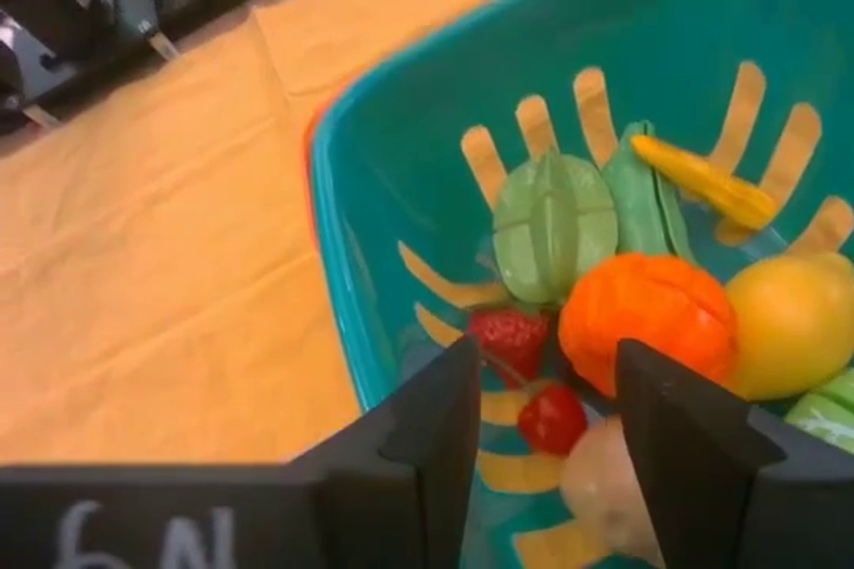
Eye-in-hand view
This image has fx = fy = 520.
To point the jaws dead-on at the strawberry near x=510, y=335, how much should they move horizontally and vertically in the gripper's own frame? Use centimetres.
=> Left: 0.8cm; down: 3.2cm.
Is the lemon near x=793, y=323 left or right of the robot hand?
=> Right.
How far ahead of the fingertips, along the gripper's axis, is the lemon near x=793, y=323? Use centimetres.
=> 4.4cm.
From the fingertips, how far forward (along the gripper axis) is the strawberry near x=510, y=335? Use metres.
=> 0.079m.
